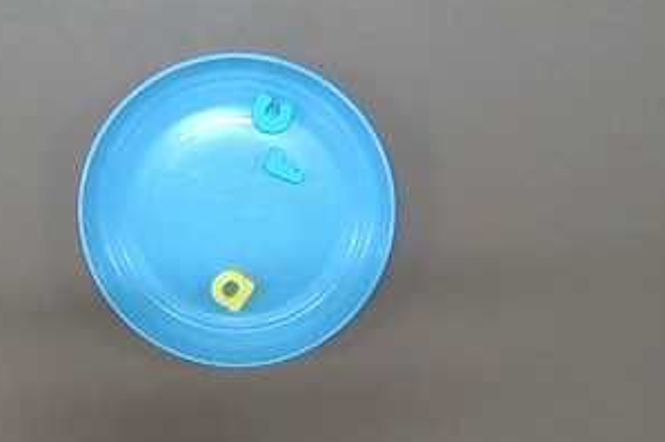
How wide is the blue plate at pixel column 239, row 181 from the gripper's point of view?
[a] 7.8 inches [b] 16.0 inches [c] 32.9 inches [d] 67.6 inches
a
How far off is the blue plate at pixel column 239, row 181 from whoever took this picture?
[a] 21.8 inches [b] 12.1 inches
a
